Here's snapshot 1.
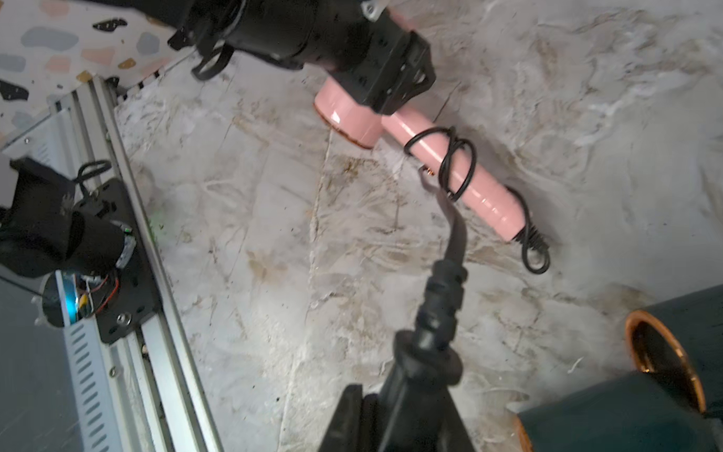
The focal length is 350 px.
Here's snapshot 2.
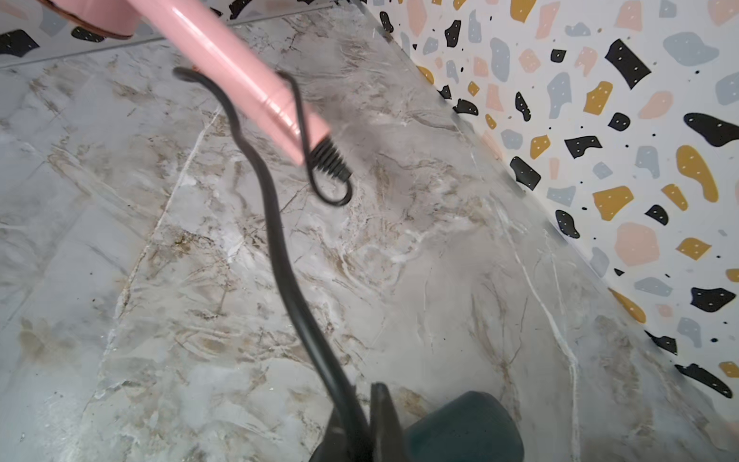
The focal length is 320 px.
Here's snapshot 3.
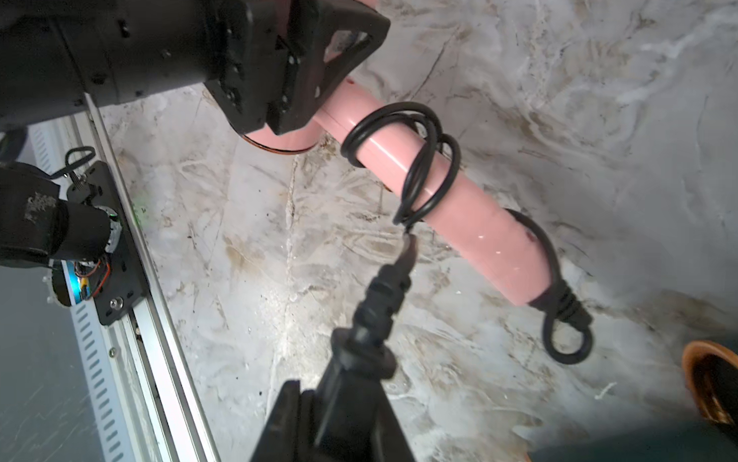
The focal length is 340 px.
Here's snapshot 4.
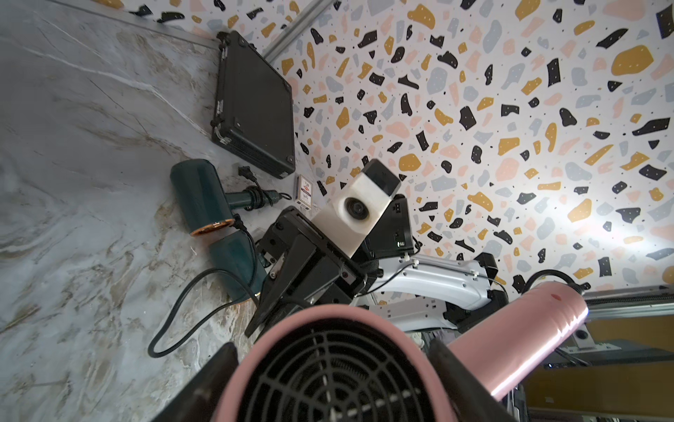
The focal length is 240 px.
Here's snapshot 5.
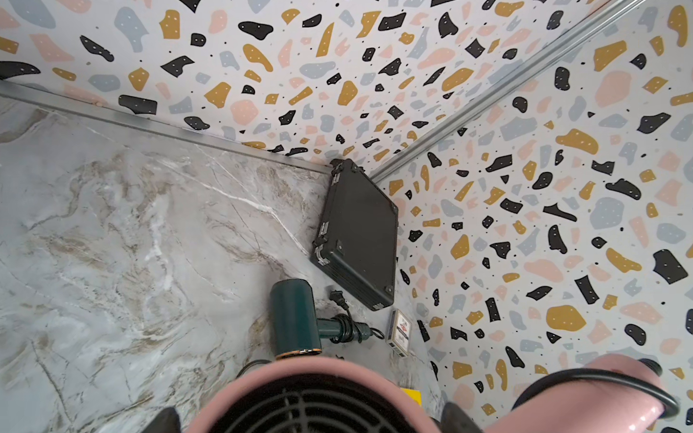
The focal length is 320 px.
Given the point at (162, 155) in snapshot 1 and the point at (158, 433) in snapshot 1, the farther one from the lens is the point at (162, 155) in snapshot 1.
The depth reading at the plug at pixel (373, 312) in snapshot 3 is 80 millimeters.
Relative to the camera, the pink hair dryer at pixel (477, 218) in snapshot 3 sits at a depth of 190 millimeters.
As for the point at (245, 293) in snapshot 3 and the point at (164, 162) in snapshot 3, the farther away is the point at (164, 162) in snapshot 3.
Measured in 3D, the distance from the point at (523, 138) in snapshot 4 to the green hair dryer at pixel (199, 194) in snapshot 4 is 771 millimeters.
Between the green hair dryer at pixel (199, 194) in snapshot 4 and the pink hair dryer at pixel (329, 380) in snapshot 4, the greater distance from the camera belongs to the green hair dryer.
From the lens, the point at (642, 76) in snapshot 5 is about 687 millimeters away.
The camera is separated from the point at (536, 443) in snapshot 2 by 362 millimeters.
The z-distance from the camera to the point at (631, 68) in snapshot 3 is 292 millimeters.
